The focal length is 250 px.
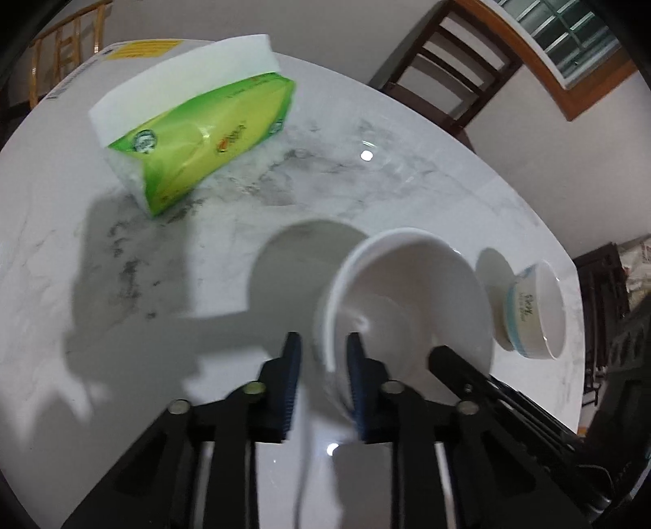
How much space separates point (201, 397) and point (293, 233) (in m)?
0.12

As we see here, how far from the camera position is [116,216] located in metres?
0.13

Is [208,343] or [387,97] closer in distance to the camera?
[208,343]

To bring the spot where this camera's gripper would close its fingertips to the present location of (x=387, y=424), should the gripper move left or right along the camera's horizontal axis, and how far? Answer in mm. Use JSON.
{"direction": "right", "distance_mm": 19}

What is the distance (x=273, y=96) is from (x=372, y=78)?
30.55 inches

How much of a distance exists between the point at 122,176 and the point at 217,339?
5.07 inches

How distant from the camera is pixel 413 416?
6.1 centimetres

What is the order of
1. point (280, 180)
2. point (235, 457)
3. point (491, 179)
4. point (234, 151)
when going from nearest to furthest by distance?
point (235, 457), point (234, 151), point (280, 180), point (491, 179)

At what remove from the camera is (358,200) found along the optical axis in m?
0.20

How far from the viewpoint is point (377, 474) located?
14.0cm

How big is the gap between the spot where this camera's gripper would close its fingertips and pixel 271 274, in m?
0.06

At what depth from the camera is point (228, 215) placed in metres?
0.16

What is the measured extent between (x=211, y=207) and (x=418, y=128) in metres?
0.29

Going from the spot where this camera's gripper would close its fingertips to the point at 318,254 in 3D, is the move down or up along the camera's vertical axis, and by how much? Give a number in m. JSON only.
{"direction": "up", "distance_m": 0.050}

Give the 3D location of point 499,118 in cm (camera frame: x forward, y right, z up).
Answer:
(63.5, 66.4, 59.9)

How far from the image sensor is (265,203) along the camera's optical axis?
0.565 feet

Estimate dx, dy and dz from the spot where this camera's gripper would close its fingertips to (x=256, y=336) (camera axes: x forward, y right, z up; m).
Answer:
(0.014, -0.041, -0.002)

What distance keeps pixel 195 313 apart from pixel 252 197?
0.09m

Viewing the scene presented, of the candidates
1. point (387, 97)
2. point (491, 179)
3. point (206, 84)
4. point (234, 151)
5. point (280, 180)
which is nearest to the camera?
point (206, 84)

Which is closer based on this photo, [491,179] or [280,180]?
[280,180]

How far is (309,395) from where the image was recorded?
145mm

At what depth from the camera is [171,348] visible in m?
0.12

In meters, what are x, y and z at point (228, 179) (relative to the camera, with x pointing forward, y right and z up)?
(0.167, -0.071, 0.072)

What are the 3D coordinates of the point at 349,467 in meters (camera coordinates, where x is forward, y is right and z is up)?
(0.136, 0.017, -0.132)

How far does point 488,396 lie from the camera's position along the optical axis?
0.296 feet

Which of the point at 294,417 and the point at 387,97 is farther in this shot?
the point at 387,97

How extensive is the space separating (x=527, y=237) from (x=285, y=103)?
43.3 cm
